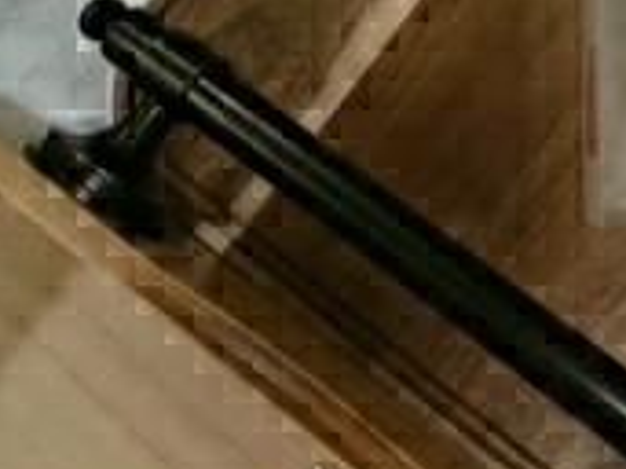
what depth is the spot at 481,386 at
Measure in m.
Approximately 0.407 m.
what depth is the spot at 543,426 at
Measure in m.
Approximately 0.399 m.
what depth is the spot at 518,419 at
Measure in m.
Approximately 0.402 m.
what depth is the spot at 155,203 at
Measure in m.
Approximately 0.388 m.
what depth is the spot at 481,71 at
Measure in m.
Approximately 0.418 m.
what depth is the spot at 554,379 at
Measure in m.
Approximately 0.333 m.
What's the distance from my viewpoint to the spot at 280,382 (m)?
Approximately 0.341 m.
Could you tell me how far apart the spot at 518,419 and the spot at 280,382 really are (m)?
Approximately 0.105 m.
